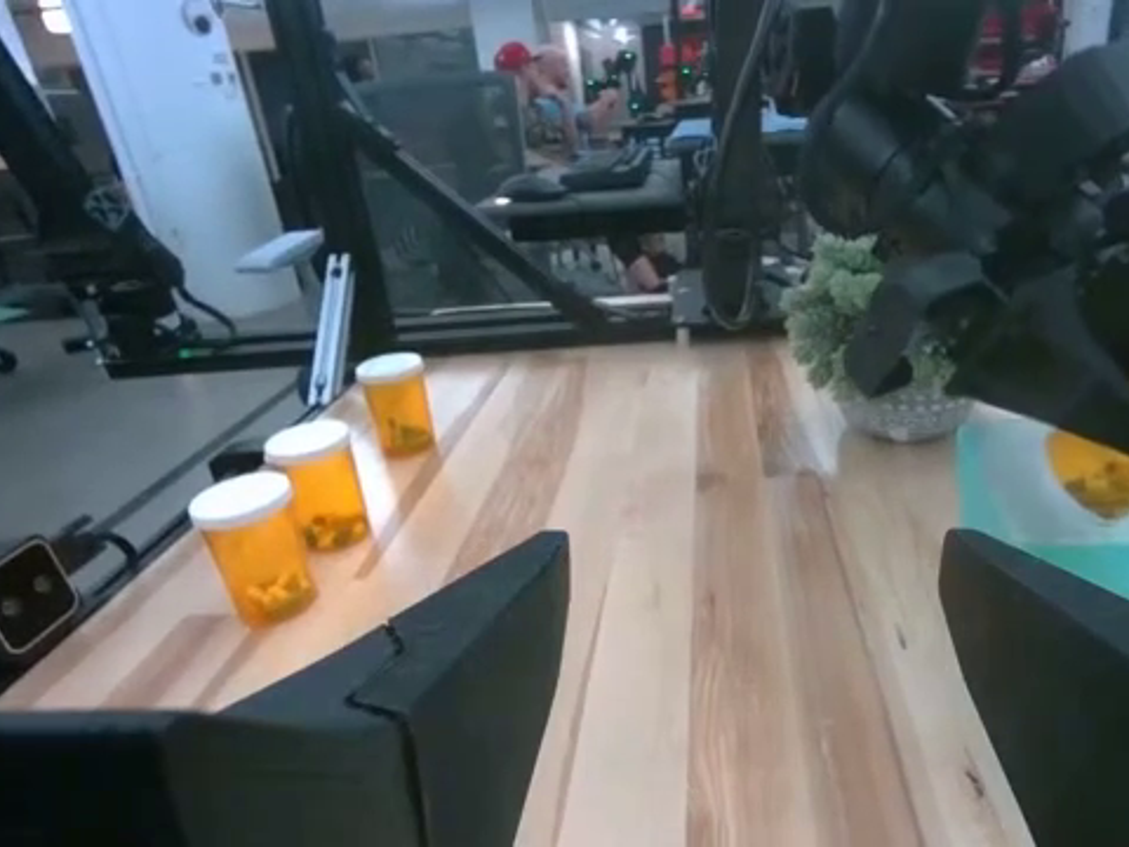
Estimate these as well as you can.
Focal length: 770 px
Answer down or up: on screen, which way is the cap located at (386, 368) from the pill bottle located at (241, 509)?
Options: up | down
up
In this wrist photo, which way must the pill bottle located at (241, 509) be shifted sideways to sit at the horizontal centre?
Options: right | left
right
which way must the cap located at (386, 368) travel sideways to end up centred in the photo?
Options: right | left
right
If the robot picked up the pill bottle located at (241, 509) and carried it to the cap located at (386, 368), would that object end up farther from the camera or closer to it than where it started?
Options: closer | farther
farther
